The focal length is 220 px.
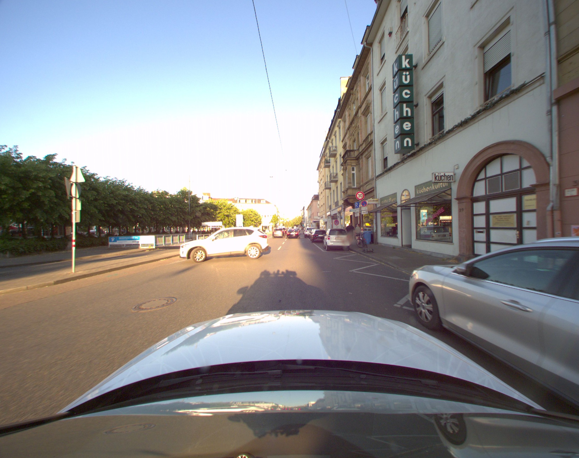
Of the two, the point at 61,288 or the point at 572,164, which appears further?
the point at 61,288

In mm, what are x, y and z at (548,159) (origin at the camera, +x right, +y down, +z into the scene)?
(6418, -1703, 5447)

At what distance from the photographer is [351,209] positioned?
21913 millimetres

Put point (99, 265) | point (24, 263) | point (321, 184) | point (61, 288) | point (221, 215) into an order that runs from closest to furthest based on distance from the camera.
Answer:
point (61, 288) < point (99, 265) < point (24, 263) < point (221, 215) < point (321, 184)

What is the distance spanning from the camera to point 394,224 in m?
14.1

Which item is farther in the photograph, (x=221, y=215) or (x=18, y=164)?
(x=221, y=215)

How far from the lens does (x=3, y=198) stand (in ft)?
47.1

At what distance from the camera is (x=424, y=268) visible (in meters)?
3.68

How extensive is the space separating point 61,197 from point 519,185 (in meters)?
26.8

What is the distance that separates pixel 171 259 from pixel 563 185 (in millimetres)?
16458

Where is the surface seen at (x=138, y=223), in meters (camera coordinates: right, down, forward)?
(-19.82, -0.47, 27.73)

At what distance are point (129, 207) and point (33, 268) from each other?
16.3 metres

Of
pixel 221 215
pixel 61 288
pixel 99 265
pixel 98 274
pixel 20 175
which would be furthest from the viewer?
pixel 221 215

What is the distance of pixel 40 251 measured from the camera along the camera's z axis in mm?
15545

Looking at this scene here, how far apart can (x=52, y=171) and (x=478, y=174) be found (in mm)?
27395

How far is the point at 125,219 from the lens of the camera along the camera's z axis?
25500mm

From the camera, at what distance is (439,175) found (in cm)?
864

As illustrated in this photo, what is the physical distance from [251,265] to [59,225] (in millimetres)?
20079

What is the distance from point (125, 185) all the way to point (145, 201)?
2898 mm

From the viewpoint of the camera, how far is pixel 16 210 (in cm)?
1417

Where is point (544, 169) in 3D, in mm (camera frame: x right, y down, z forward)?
(6435, -1472, 5556)

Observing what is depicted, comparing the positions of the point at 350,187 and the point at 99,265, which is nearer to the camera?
the point at 99,265

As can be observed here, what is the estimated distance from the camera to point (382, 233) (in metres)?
16.3
